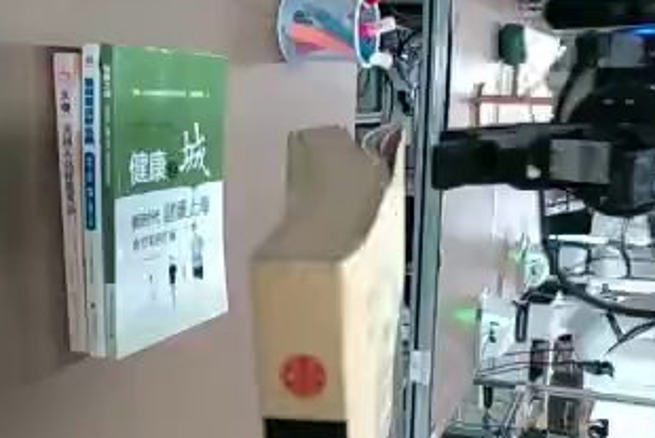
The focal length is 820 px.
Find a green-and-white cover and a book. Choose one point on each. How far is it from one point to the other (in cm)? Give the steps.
Green-and-white cover: pixel (161, 94), depth ≈ 64.7 cm
Book: pixel (64, 60), depth ≈ 59.0 cm
Difference in the image plane ≈ 5.6 cm
Depth difference = 64.7 - 59.0 = 5.7 cm
Straight-line distance = √(difference in the image plane² + depth difference²) = √(5.6² + 5.7²) = 8.0 cm
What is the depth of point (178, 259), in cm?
70.2
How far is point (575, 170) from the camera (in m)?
0.43
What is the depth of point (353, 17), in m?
0.94
